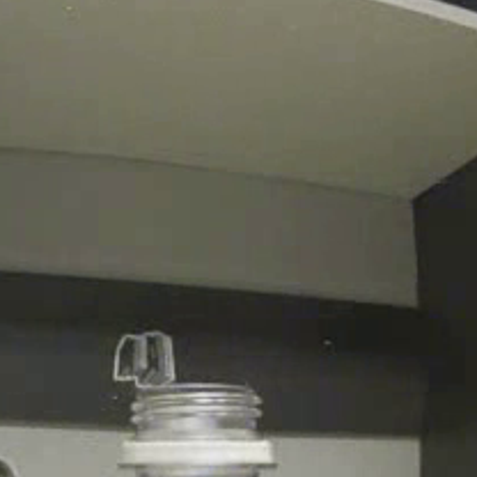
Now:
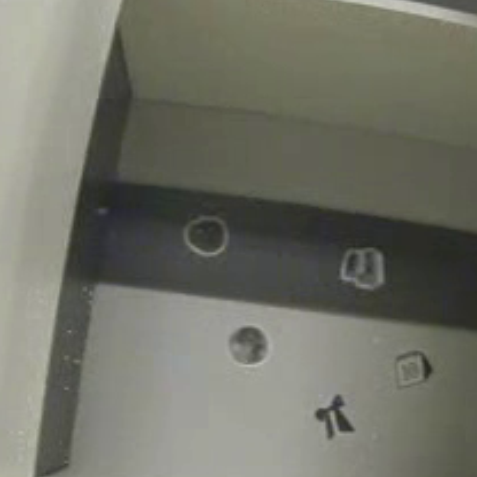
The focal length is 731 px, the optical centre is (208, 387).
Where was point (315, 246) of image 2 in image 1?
[76, 335]
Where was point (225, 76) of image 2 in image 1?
out of view
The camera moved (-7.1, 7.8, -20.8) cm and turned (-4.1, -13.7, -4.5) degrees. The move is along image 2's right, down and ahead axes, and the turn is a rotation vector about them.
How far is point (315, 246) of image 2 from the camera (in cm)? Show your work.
Same point in image 1: (76, 335)
Lens distortion: too large to triangulate
Estimated depth ≈ 68.3 cm
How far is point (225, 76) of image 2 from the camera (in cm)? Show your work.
Same point in image 1: out of view, so can't triangulate
Estimated depth ≈ 61.6 cm
